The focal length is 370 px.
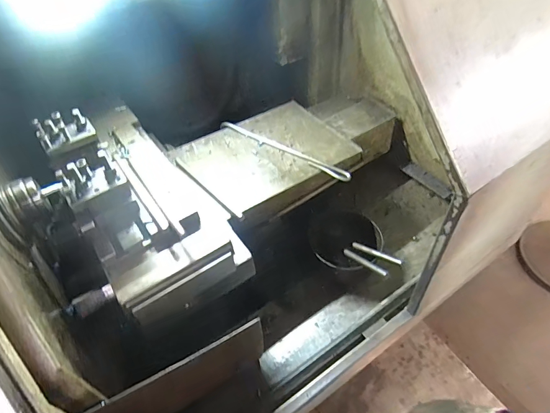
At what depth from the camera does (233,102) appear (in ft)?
4.43

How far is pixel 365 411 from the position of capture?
4.394ft

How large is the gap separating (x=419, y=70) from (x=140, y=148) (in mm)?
599

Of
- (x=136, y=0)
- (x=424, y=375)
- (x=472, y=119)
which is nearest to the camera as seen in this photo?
(x=472, y=119)

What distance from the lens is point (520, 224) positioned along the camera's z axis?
84.0 centimetres

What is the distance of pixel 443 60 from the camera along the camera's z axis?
49.2 centimetres

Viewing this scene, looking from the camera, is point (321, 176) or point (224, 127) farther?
point (224, 127)

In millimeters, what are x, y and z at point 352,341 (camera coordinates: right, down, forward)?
(165, 287, 795)

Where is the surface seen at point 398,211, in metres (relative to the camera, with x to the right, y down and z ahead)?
(0.361, 0.014, 1.091)

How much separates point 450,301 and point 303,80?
109.0cm

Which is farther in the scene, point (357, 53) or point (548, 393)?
point (548, 393)

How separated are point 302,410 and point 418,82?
0.56 metres

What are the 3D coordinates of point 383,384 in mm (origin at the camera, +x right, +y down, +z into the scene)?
(400, 655, 1382)

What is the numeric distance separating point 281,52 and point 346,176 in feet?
1.74

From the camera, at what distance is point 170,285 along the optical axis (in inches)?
24.90

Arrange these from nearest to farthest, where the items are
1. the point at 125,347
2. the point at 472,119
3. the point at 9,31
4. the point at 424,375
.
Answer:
the point at 472,119 < the point at 125,347 < the point at 9,31 < the point at 424,375

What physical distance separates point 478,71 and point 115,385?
0.84 metres

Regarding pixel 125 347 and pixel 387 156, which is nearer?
pixel 125 347

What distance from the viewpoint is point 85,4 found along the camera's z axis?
101.9 centimetres

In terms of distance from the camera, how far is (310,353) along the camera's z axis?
79.9 centimetres

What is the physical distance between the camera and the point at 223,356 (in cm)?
74.7

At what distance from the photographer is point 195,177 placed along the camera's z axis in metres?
0.87

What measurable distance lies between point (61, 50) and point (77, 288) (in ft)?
2.15
